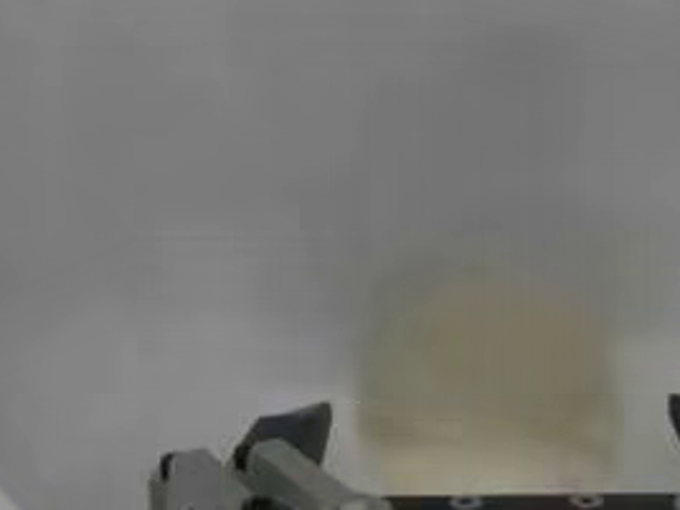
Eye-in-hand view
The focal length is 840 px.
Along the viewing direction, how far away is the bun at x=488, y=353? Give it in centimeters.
25 centimeters

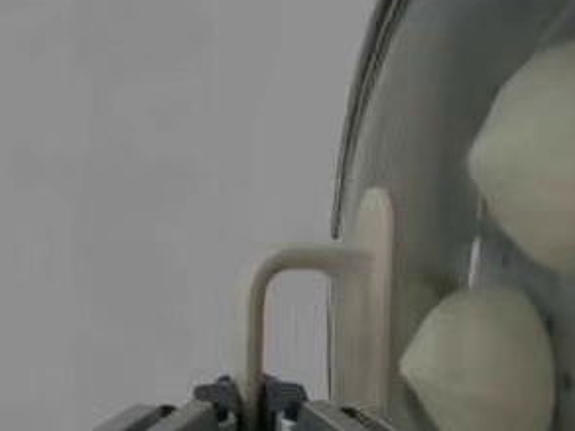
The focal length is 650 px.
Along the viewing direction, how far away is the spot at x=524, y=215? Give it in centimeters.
24 centimeters

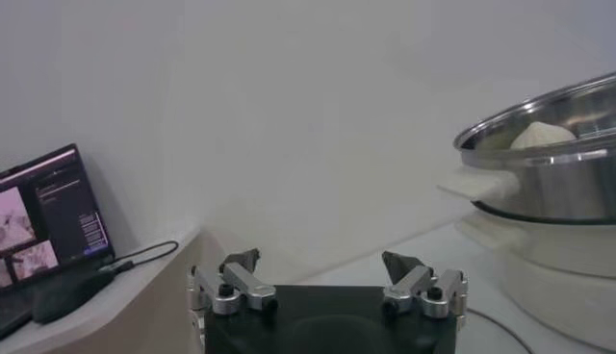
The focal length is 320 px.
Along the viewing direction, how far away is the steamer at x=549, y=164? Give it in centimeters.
27 centimeters

